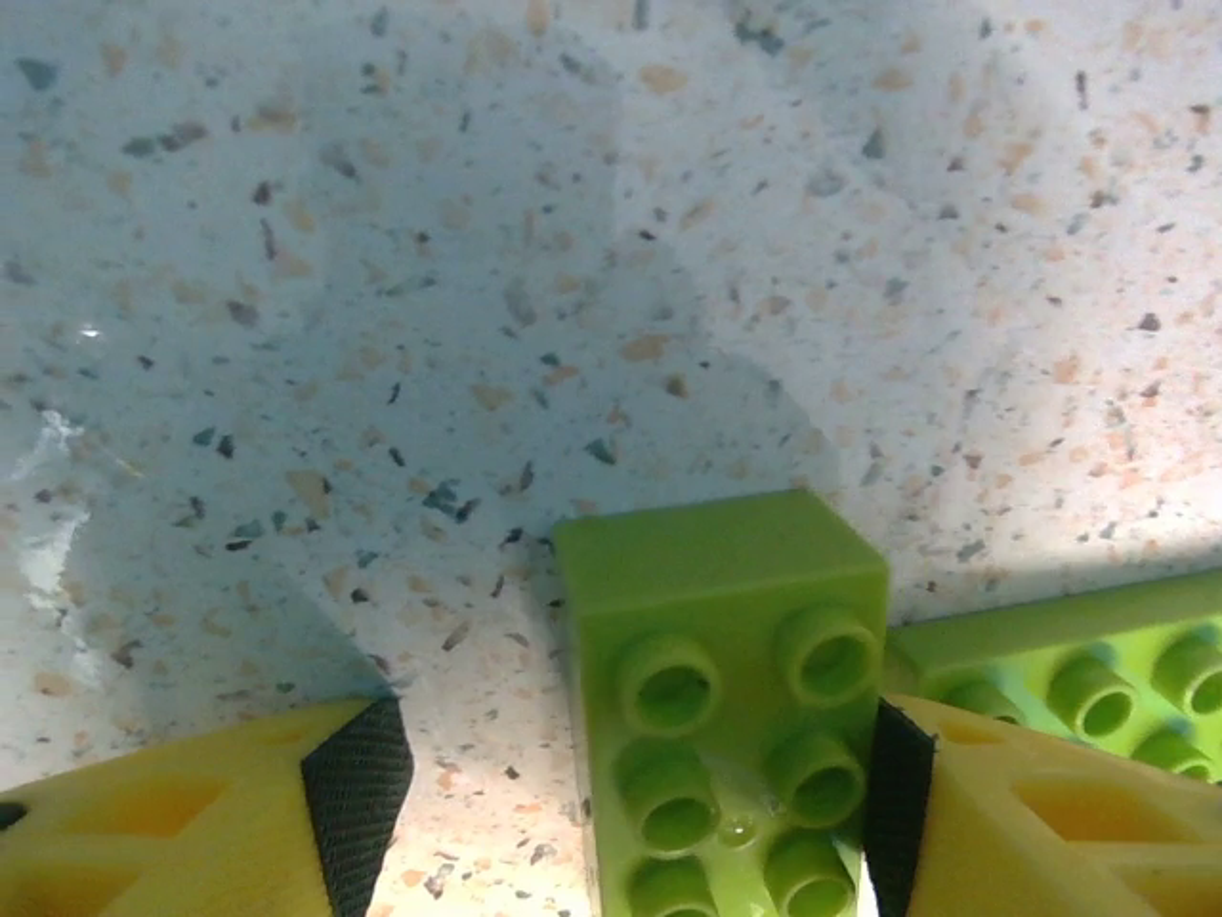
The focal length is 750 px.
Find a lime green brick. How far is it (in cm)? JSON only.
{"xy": [728, 621], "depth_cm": 7.3}
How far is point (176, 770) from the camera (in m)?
0.070
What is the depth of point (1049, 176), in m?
0.081
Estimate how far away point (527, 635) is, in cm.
9.0
